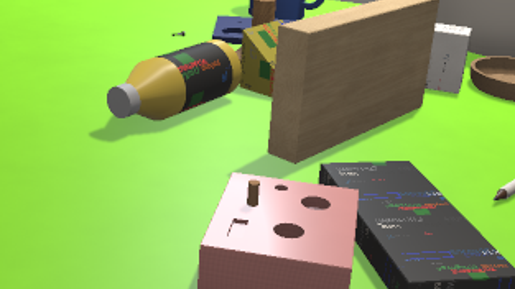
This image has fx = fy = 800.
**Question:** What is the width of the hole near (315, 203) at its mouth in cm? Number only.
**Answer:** 1.9

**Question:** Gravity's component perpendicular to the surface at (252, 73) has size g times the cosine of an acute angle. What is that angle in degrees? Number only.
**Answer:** 90

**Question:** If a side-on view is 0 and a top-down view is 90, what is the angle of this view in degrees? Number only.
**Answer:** 23

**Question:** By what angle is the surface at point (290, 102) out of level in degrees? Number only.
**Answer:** 90

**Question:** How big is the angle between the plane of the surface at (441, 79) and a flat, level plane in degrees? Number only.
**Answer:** 90

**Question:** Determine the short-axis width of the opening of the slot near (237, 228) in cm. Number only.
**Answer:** 1.0

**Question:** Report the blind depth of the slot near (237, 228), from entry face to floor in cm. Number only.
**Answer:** 0.3

